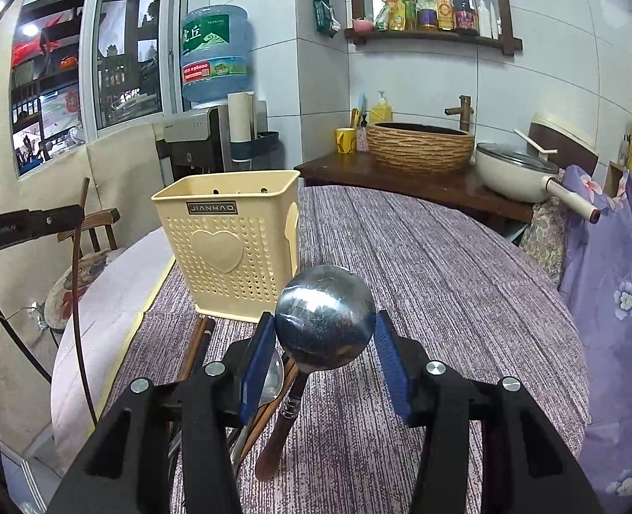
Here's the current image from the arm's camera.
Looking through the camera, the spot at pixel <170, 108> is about 0.87 metres away.
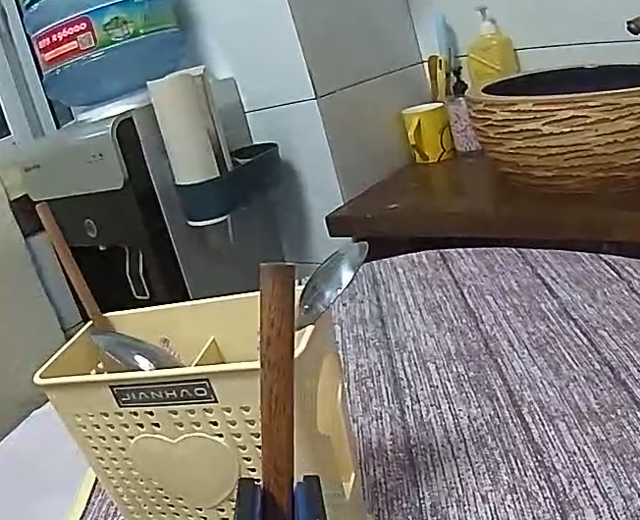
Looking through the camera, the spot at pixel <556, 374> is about 0.42 metres away.
